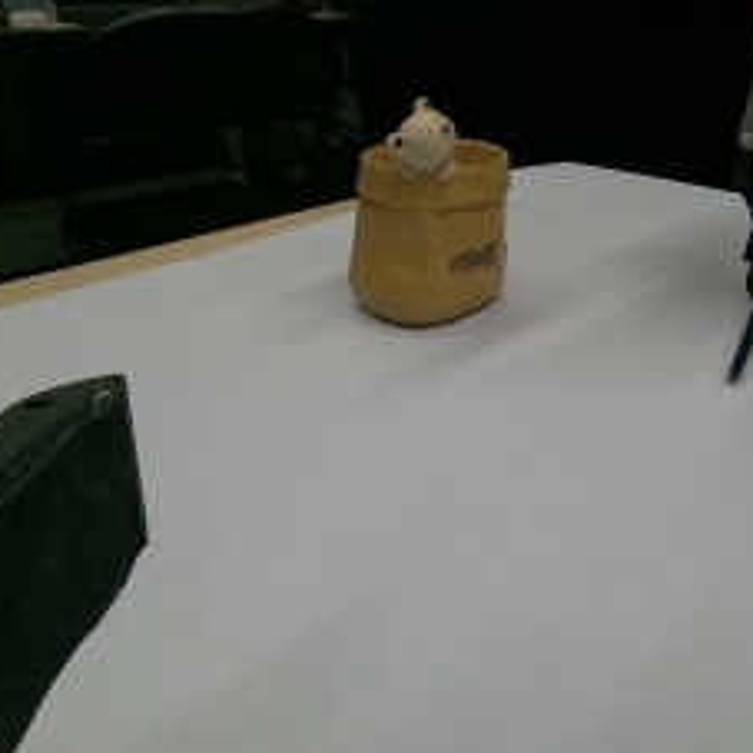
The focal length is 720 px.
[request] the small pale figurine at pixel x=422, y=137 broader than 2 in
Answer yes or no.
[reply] No
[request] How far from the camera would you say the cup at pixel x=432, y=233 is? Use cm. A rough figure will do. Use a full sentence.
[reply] The cup at pixel x=432, y=233 has a depth from the camera of 34 cm.
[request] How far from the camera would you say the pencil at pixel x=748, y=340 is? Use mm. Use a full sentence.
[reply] From the lens, the pencil at pixel x=748, y=340 is about 352 mm away.
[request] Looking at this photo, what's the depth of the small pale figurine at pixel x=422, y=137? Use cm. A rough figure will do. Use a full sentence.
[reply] The distance between the lens and the small pale figurine at pixel x=422, y=137 is 31 cm.
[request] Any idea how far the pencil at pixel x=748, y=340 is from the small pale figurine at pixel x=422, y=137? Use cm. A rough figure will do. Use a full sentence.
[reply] The straight-line distance between the pencil at pixel x=748, y=340 and the small pale figurine at pixel x=422, y=137 is 18 cm.
